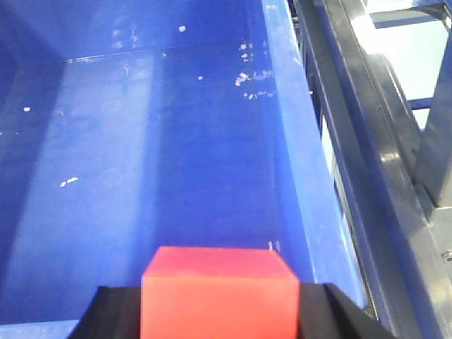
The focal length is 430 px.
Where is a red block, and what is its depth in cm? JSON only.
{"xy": [219, 308], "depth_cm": 9.1}
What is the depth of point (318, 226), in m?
0.191
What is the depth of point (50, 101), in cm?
53.7
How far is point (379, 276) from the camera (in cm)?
39.2
